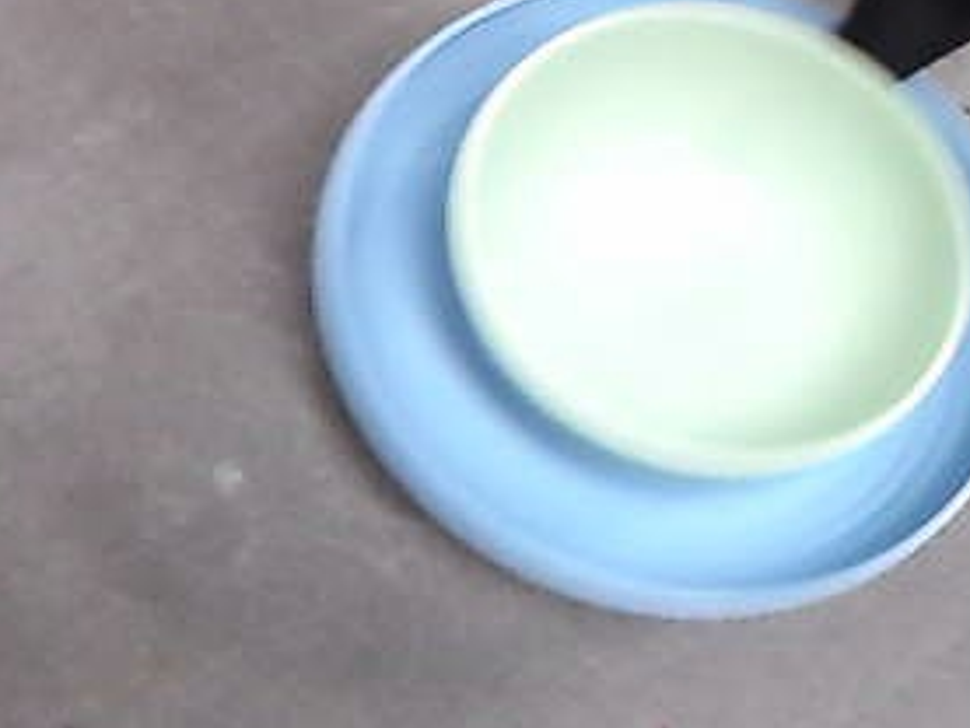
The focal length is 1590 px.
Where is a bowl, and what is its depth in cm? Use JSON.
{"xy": [709, 236], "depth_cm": 48.8}
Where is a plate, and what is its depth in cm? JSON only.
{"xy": [621, 533], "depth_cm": 44.0}
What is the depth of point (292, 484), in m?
0.468
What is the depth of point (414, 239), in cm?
45.9
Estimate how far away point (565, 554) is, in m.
0.434
